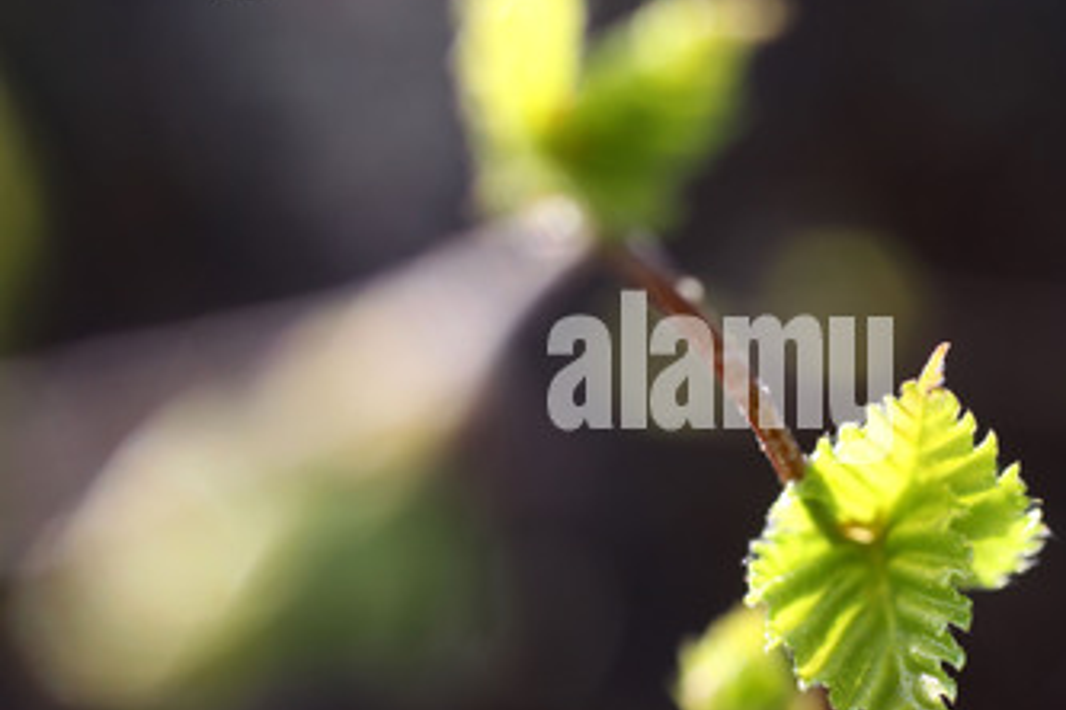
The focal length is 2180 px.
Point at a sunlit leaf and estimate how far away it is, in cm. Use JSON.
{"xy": [520, 59], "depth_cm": 12.6}
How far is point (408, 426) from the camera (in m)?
0.170
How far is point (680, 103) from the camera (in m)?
0.133
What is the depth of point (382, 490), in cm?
17.1
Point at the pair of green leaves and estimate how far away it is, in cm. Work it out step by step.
Position in the image: (600, 87)
Edges: (456, 71), (737, 94)
Size in pixels = √((737 - 456)² + (94 - 71)²) = 282 px
Physical size ≈ 1.7 cm
Distance = focal length × physical size / size in pixels = 2180 × 1.7 / 282 = 13.1 cm
